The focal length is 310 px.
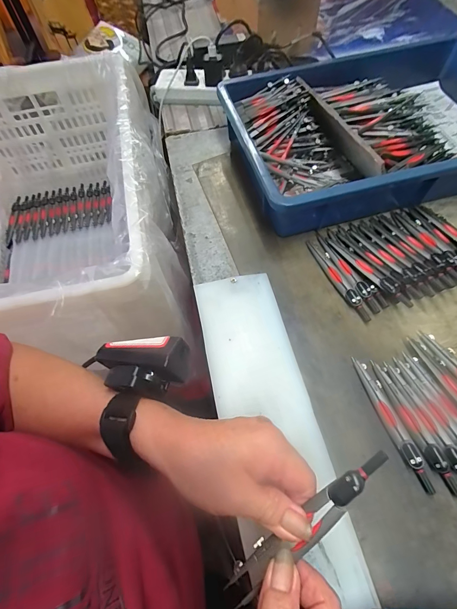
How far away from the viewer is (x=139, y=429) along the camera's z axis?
0.695 feet

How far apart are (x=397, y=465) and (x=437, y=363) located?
0.373 ft

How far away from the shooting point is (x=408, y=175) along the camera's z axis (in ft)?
1.234

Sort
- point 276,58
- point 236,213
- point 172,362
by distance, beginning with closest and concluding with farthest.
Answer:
point 172,362
point 236,213
point 276,58

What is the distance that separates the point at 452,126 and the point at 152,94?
1.785ft

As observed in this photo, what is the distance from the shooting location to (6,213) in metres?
0.652

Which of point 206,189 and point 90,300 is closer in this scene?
point 90,300

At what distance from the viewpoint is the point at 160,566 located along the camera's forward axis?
251 mm

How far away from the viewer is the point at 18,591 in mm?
162

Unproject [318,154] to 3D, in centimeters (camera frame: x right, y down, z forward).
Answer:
(13.8, -23.1, 48.4)

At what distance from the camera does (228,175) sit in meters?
0.504

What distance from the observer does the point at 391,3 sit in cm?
75.9

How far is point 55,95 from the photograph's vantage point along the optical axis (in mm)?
562

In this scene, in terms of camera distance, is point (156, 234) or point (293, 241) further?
point (293, 241)

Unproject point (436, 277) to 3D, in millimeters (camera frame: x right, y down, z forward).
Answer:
(242, -31, 366)

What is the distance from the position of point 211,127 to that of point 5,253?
0.467 m

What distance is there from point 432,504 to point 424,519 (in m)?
0.015

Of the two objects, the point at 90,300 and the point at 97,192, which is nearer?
the point at 90,300

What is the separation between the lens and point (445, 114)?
1.780ft

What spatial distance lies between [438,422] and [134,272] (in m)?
0.325

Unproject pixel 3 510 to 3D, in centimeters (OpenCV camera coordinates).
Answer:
(-12.4, 11.4, 17.4)

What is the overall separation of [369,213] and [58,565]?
1.594 ft

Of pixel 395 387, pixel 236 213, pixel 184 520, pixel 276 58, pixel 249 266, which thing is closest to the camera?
pixel 184 520
